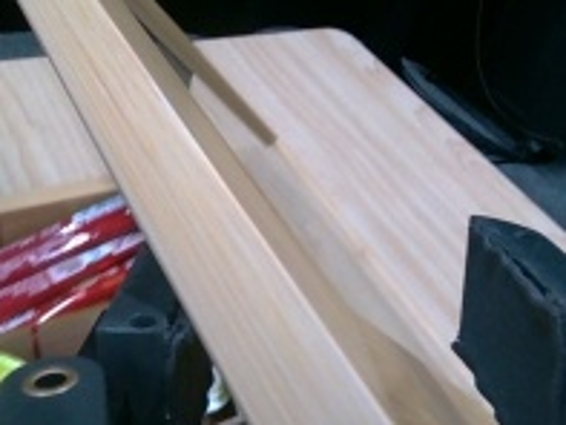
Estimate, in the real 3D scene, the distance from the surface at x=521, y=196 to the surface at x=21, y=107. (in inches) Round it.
16 in

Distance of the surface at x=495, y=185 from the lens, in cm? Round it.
51 cm

